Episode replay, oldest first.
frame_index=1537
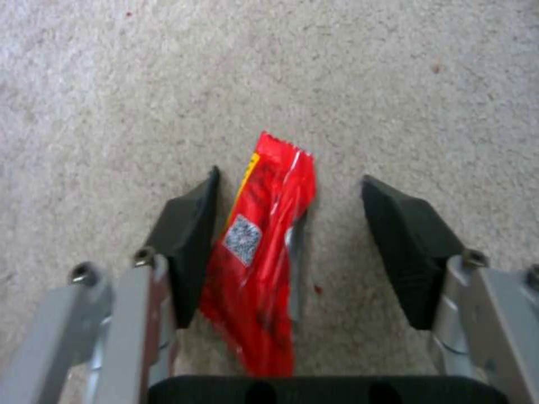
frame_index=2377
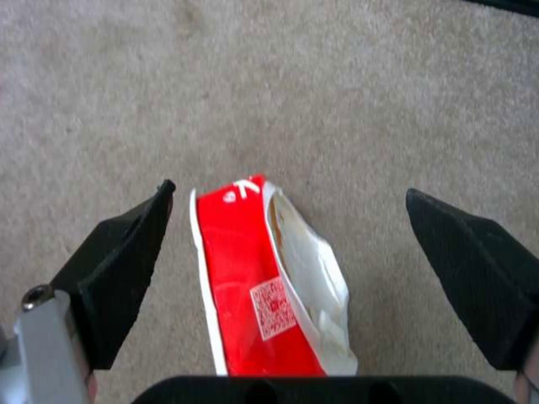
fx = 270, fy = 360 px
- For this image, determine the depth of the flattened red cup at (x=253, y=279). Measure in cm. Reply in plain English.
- The camera is separated from the flattened red cup at (x=253, y=279) by 16.9cm.
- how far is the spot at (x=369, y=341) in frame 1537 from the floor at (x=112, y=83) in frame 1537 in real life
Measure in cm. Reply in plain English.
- The real-world distance between the floor at (x=112, y=83) in frame 1537 and the spot at (x=369, y=341) in frame 1537 is approximately 15.8cm.
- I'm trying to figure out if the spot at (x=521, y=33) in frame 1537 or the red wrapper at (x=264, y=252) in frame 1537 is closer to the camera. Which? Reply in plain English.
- Looking at the spot at (x=521, y=33) in frame 1537 and the red wrapper at (x=264, y=252) in frame 1537, what sits nearer the lens is the red wrapper at (x=264, y=252) in frame 1537.
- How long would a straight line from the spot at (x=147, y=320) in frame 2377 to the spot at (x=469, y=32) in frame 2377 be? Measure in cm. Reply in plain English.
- The spot at (x=147, y=320) in frame 2377 and the spot at (x=469, y=32) in frame 2377 sit about 36.6cm from each other.
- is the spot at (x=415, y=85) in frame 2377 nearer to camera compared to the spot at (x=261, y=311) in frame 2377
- no
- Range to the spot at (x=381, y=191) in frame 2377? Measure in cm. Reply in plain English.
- The spot at (x=381, y=191) in frame 2377 is at a depth of 21.7cm.
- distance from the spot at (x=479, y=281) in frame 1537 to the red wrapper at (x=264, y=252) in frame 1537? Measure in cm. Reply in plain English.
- The spot at (x=479, y=281) in frame 1537 and the red wrapper at (x=264, y=252) in frame 1537 sit about 7.4cm from each other.
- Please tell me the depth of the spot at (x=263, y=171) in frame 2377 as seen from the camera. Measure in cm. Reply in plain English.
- The camera sees the spot at (x=263, y=171) in frame 2377 at a depth of 22.4cm.
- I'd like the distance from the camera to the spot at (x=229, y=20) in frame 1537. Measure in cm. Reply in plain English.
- The spot at (x=229, y=20) in frame 1537 lies at roughly 15.3cm from the camera.
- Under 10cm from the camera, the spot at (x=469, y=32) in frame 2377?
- no
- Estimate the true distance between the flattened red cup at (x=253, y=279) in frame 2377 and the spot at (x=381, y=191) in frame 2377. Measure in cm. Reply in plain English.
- The distance from the flattened red cup at (x=253, y=279) in frame 2377 to the spot at (x=381, y=191) in frame 2377 is 11.7cm.
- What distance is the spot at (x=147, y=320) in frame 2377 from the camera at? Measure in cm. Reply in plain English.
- The picture puts the spot at (x=147, y=320) in frame 2377 at a depth of 18.3cm.
